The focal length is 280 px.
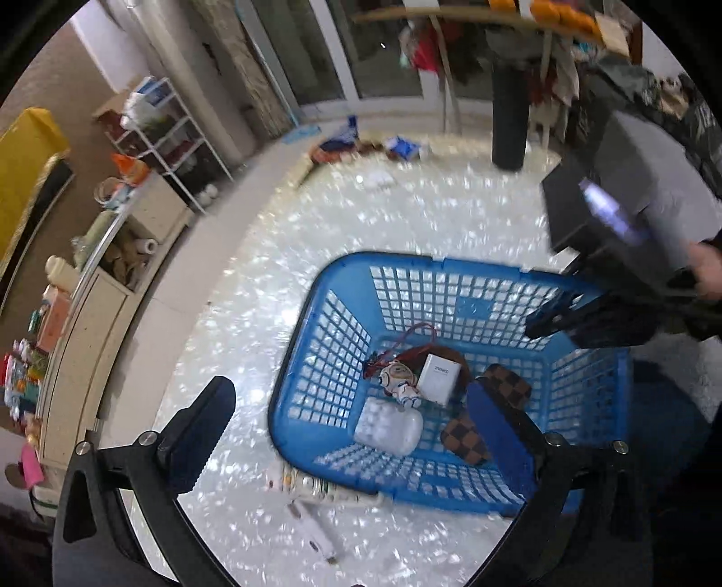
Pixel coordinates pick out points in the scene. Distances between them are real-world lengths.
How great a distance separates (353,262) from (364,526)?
11.41 inches

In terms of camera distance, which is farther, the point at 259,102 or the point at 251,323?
the point at 259,102

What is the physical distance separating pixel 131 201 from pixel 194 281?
23.22 inches

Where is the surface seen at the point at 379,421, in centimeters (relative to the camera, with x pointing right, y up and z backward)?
(2.5, -12.7, -26.8)

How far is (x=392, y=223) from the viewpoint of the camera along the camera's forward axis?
0.43 meters

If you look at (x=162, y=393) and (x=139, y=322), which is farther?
(x=139, y=322)

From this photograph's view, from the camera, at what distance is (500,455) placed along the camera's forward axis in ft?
0.24

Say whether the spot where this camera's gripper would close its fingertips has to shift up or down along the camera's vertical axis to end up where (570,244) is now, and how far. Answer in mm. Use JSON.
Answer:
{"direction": "up", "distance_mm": 65}

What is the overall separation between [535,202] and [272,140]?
1.89 meters

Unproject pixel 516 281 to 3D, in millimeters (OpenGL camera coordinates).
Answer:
(132, 15, -199)

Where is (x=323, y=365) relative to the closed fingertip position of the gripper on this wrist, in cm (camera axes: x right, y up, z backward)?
(-2.9, -2.7, -12.0)

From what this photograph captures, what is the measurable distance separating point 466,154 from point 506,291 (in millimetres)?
396

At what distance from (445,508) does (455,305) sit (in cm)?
18.2

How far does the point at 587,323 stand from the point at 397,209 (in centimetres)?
34.8

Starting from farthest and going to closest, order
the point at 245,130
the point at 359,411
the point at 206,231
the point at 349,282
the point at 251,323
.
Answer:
the point at 245,130 > the point at 206,231 > the point at 251,323 > the point at 359,411 > the point at 349,282

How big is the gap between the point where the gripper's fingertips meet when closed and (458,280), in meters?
0.14

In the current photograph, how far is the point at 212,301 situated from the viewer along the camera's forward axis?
45.5 cm

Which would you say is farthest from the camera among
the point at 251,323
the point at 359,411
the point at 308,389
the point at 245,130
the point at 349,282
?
the point at 245,130

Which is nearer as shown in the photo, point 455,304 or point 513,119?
point 455,304

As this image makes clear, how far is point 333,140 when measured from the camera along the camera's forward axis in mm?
550

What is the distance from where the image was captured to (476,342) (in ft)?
1.00

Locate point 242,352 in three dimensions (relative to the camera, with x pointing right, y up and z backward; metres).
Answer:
(-0.169, -0.080, -0.387)

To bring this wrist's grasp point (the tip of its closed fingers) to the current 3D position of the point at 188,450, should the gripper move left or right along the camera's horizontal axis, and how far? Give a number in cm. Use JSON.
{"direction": "left", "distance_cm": 5.0}

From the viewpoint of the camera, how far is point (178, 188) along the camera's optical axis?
1.31 metres

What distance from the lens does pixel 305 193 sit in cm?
53.0

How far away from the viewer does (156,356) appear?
3.412 ft

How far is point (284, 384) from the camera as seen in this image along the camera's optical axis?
0.20 metres
